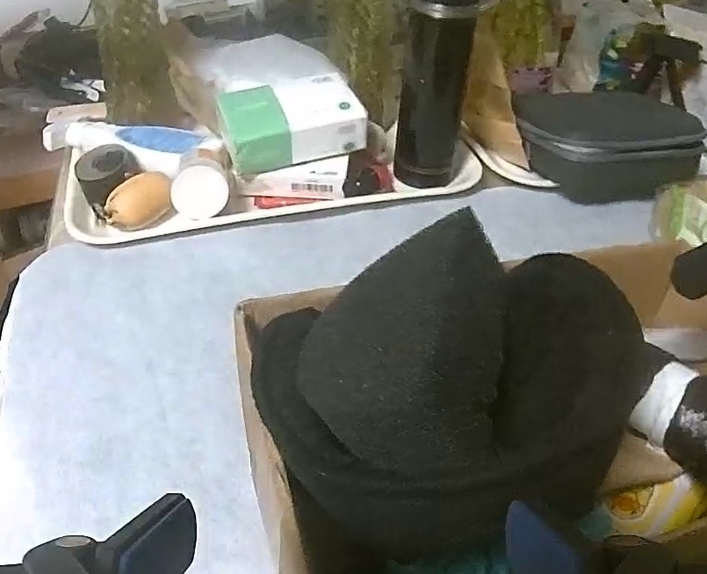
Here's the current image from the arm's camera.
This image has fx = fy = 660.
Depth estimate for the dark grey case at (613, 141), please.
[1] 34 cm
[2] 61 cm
2
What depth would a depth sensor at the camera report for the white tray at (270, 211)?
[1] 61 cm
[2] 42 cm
1
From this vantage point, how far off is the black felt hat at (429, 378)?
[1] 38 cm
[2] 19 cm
2
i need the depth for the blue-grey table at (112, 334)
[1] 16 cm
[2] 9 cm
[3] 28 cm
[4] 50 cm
4
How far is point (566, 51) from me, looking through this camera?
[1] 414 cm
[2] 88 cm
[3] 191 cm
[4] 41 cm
2
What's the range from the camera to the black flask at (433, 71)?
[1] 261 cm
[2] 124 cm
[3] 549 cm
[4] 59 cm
4
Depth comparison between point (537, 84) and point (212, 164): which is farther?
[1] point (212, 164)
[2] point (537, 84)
2
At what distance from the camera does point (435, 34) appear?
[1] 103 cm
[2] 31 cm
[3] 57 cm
3
